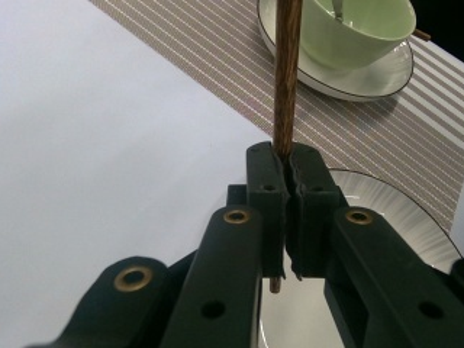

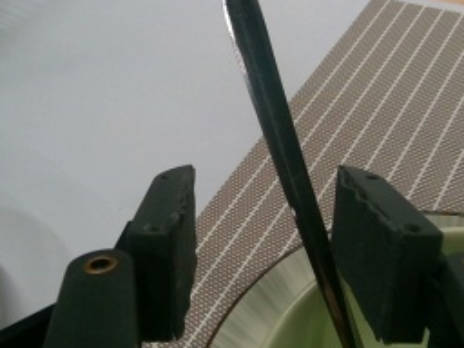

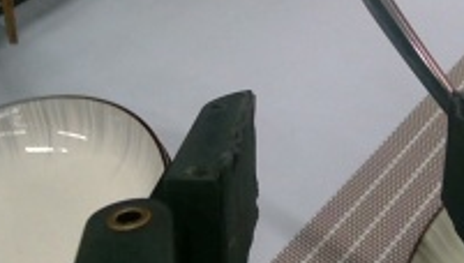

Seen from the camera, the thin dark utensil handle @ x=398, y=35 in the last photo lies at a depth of 5.0 in.
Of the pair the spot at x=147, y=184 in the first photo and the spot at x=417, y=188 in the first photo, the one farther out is the spot at x=417, y=188 in the first photo.
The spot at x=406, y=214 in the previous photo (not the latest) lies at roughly 3.0 in from the camera.
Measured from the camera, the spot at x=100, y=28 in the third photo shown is 16.0 in away.
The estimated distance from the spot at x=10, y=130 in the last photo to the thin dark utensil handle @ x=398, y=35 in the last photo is 9.2 in.
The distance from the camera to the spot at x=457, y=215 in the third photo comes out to 3.7 in.
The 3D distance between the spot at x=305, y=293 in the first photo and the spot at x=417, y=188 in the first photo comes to 6.5 in.
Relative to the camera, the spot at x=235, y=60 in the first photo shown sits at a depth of 12.1 in.
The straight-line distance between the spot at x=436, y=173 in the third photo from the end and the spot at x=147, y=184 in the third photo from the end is 10.8 in.
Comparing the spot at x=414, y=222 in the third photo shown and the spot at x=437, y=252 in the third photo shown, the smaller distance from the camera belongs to the spot at x=437, y=252 in the third photo shown.
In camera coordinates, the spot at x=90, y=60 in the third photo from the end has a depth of 10.6 in.
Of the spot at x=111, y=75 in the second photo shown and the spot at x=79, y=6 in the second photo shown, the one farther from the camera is the spot at x=79, y=6 in the second photo shown.
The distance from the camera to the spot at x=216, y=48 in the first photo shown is 12.2 in.
